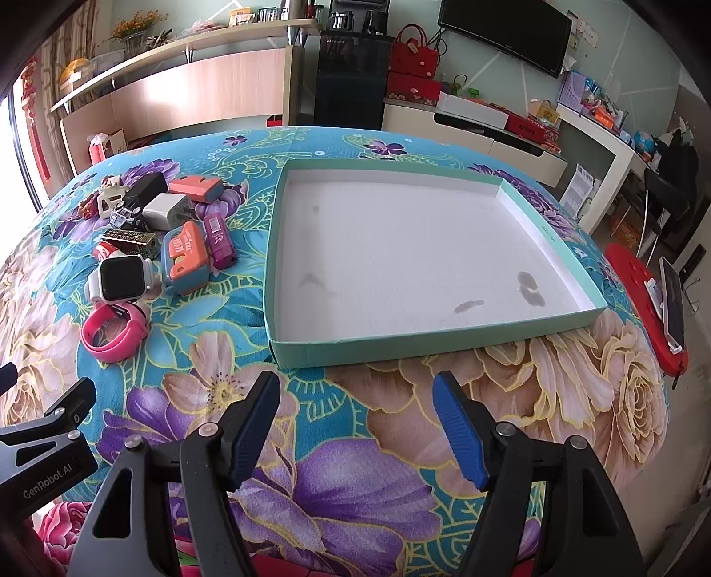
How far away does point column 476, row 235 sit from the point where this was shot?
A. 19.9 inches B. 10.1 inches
B
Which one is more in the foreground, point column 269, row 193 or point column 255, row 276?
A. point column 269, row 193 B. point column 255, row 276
B
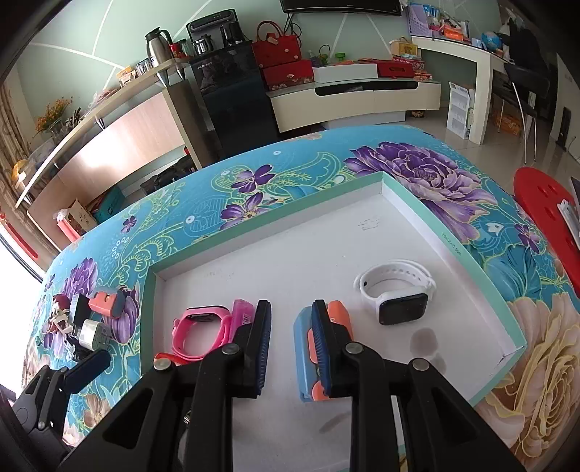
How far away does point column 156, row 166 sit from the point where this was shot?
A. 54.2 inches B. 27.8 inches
A
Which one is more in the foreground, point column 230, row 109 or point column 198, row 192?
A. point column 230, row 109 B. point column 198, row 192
B
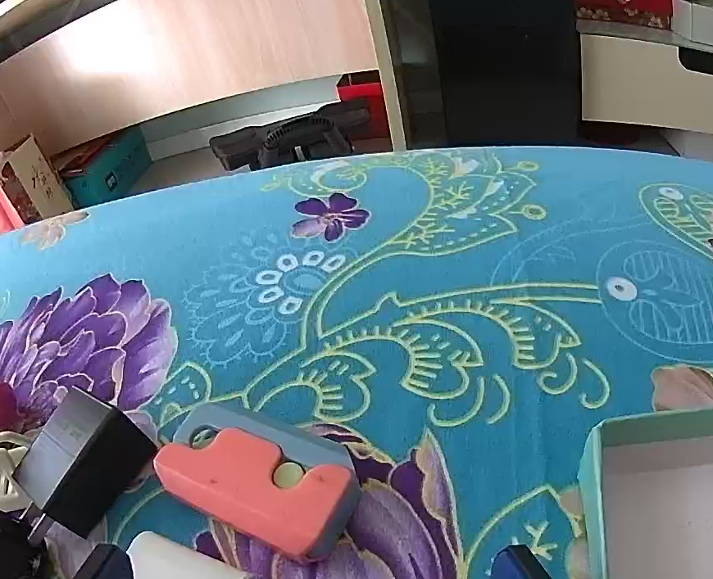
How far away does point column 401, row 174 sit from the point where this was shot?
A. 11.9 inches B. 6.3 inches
A
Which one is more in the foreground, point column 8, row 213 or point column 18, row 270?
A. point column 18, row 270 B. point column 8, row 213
A
